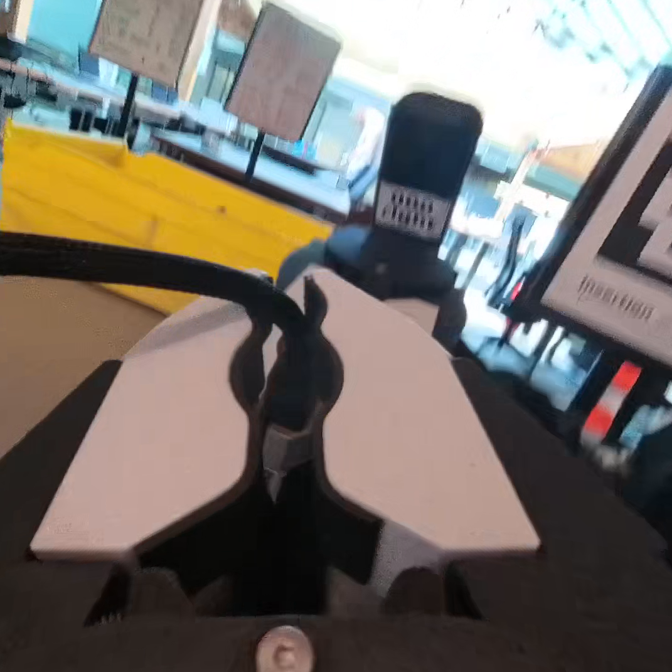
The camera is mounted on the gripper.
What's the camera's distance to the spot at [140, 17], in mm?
Roughly 1307 millimetres.
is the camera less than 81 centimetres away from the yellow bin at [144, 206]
Yes
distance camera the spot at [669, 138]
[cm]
About 56.4 centimetres from the camera.
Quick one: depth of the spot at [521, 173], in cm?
It's 493.6 centimetres away.
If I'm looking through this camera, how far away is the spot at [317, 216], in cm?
That's 194.8 centimetres.
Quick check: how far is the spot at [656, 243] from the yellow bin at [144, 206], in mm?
Just about 526 millimetres.
